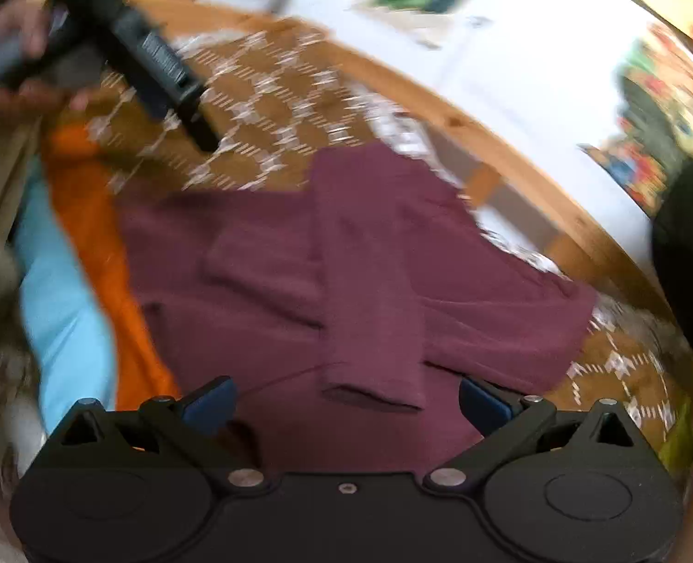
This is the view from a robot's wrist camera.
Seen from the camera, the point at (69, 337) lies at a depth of 0.158 m.
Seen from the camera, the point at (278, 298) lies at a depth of 0.298 m.
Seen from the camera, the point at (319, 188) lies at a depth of 0.433 m.
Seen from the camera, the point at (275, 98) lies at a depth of 0.469 m.
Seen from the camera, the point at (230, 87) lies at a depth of 0.428 m.
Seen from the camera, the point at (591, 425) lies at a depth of 0.064 m.
